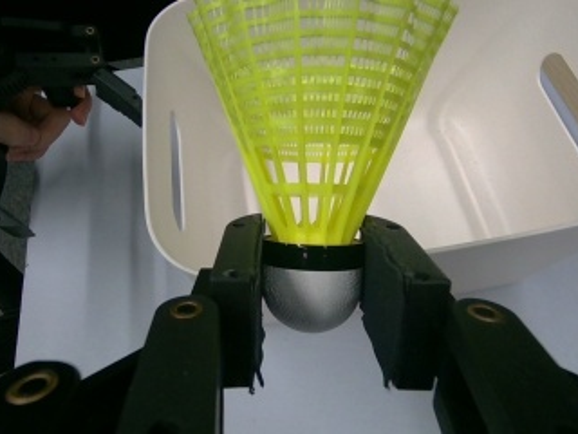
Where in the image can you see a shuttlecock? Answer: x=318, y=118
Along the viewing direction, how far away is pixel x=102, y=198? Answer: Roughly 34.3 cm.
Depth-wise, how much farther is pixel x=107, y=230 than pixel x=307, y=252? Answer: Roughly 24.0 cm.
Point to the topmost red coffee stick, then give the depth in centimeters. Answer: Topmost red coffee stick not visible.
